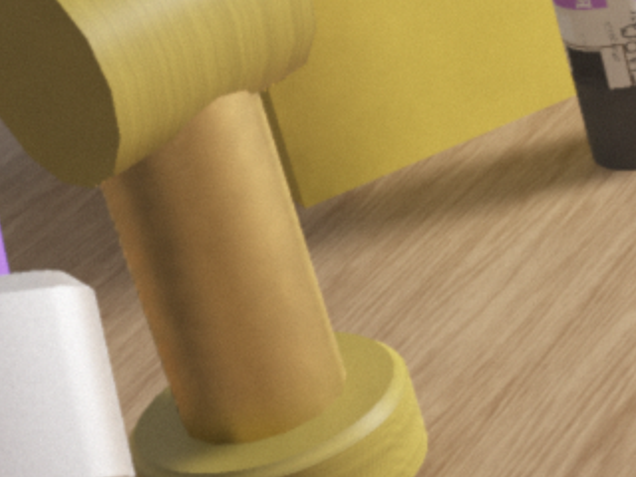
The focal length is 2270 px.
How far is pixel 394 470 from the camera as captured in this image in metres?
0.788

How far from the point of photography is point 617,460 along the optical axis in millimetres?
778

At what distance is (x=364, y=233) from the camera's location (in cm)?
101.2

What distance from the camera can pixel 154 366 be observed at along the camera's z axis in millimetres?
947

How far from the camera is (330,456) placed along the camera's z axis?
769 mm

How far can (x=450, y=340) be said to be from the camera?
35.16 inches
